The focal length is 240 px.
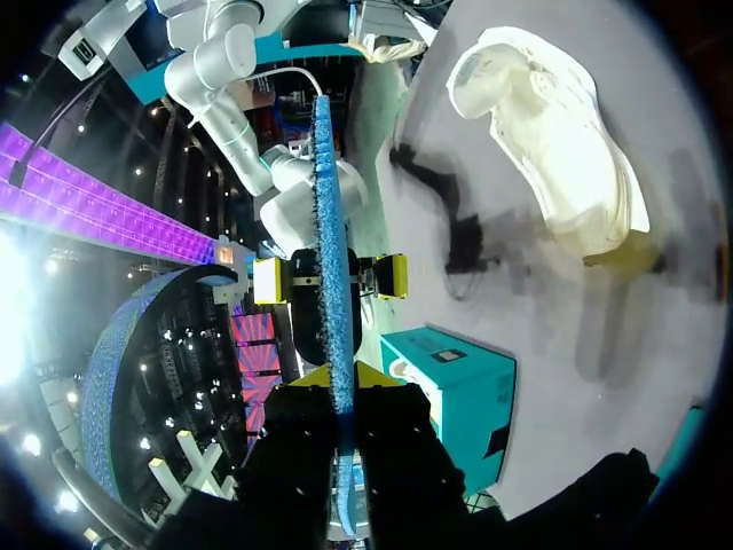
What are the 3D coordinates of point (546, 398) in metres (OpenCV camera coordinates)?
(0.262, 0.172, 0.227)

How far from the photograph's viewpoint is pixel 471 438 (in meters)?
0.279

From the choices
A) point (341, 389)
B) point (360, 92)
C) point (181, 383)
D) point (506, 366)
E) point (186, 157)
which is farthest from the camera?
point (186, 157)

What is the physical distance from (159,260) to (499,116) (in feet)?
19.630

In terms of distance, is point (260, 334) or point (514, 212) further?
point (260, 334)

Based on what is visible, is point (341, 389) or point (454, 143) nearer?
point (341, 389)

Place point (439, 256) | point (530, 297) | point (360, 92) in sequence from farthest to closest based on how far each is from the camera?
point (360, 92) > point (439, 256) > point (530, 297)

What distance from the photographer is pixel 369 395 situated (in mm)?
78

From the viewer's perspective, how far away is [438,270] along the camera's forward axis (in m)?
0.554

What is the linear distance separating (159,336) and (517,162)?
5.842 m

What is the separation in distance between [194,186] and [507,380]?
275.02 inches

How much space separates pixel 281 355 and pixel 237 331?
143.9 cm

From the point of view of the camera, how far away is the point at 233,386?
5895 millimetres

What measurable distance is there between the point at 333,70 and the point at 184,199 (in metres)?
4.524

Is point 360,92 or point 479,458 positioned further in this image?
point 360,92

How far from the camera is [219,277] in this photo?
215.54 inches

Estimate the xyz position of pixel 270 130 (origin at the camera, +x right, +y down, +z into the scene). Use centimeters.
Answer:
(-211.7, -348.7, 484.4)

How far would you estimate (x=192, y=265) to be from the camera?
4829mm

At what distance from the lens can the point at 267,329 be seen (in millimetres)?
6303

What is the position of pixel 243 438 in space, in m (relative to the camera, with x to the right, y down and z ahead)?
(-3.490, 4.970, 5.504)

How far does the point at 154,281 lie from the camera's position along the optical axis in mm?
3642

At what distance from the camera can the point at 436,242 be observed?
536 millimetres

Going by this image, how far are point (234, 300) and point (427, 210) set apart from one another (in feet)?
22.447
